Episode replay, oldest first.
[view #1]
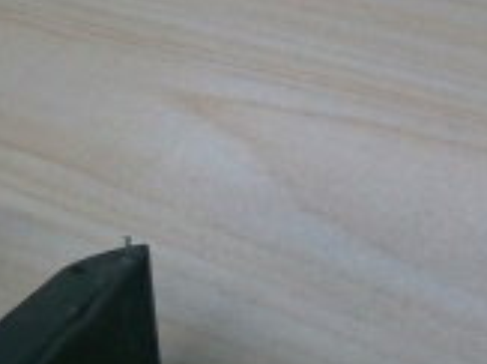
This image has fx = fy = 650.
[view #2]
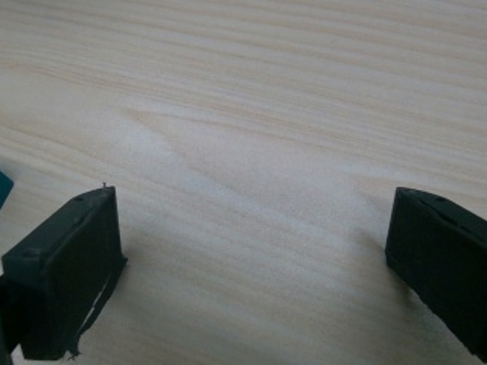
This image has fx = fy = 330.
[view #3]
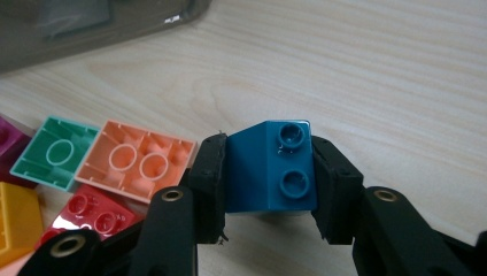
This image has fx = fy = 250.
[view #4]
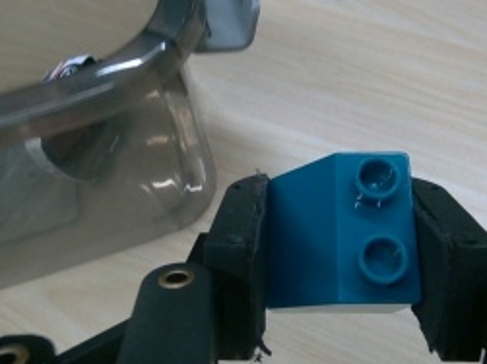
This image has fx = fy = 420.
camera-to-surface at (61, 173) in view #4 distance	0.226 m
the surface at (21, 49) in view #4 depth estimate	0.313 m
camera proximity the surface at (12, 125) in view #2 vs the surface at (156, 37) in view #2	the surface at (12, 125) in view #2
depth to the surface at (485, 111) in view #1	0.121 m
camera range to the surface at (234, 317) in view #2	0.093 m
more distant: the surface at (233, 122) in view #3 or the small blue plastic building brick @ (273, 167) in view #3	the surface at (233, 122) in view #3
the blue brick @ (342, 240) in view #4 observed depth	0.079 m
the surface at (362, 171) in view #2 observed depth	0.118 m
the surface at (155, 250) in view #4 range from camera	0.225 m
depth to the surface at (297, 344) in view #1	0.102 m
